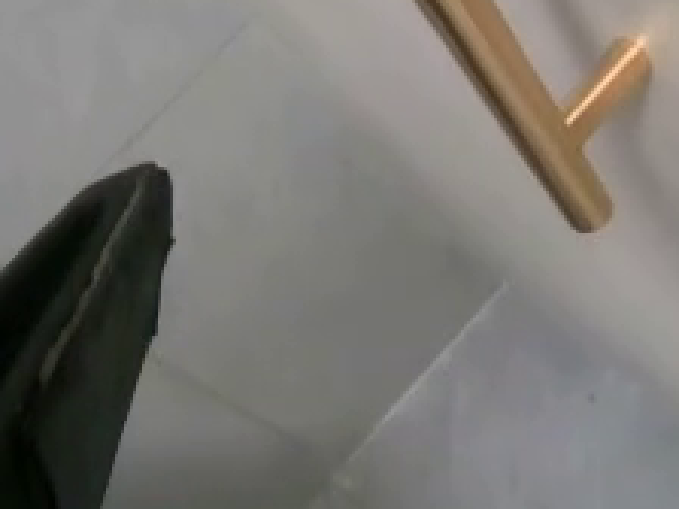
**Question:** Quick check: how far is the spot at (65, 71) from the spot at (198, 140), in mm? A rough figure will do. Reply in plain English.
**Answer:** The distance is about 86 millimetres.

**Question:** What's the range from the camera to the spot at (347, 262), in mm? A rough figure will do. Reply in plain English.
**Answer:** I'd estimate 702 millimetres.

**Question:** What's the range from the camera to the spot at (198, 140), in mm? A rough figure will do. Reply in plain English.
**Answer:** Somewhere near 601 millimetres.

